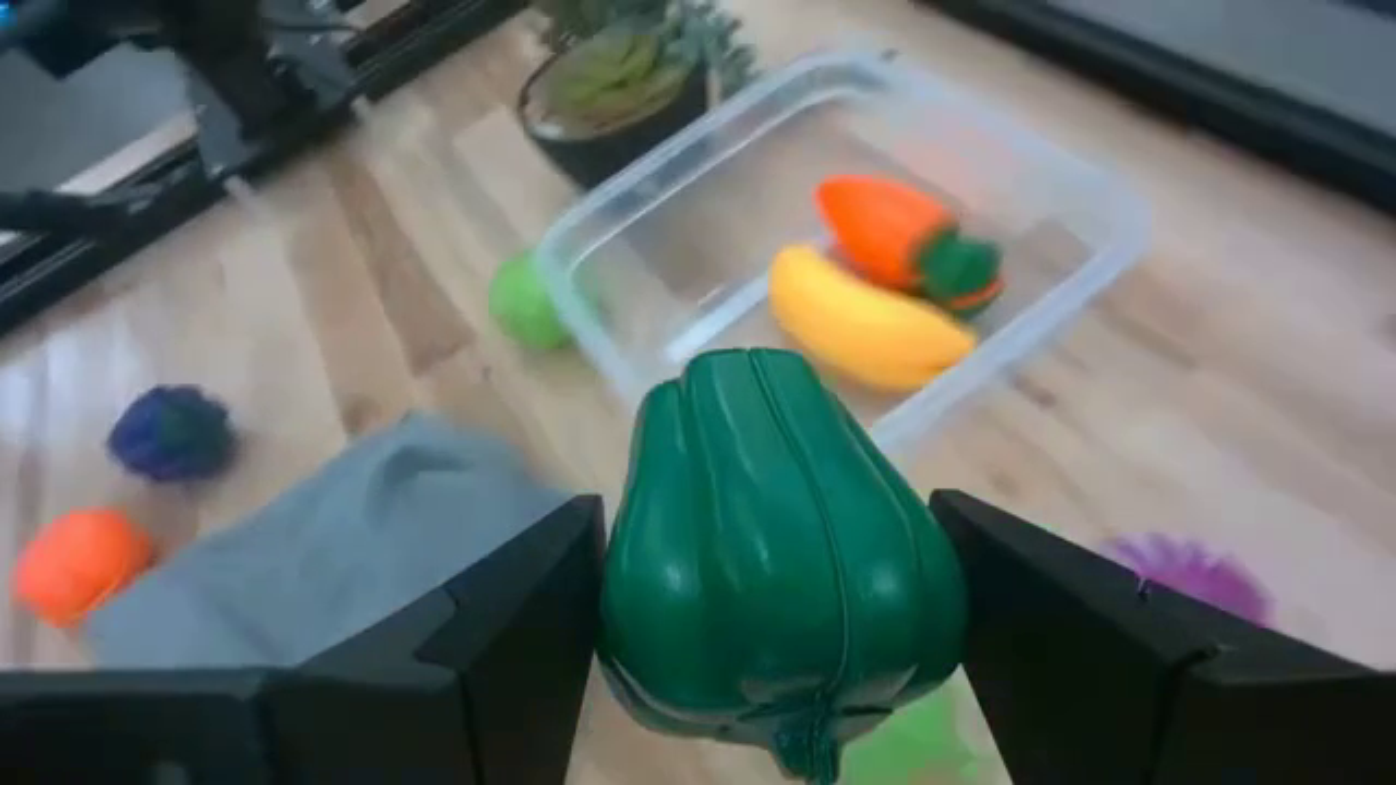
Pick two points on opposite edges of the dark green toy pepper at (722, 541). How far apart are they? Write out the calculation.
Real span ≈ 4.7 cm
Edges: (633, 440), (879, 721)
Apparent span = √((879 - 633)² + (721 - 440)²) = 373 px
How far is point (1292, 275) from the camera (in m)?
0.266
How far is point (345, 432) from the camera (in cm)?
36.1
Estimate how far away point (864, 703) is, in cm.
8.2
